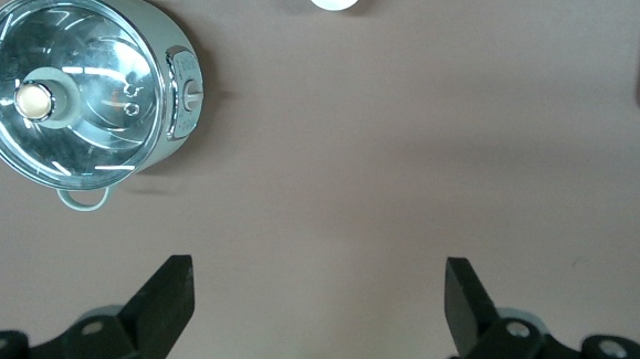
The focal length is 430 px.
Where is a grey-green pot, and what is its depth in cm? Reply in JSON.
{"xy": [83, 97], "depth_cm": 50.1}
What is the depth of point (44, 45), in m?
0.53
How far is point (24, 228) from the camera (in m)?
0.69
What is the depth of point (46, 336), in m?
0.73
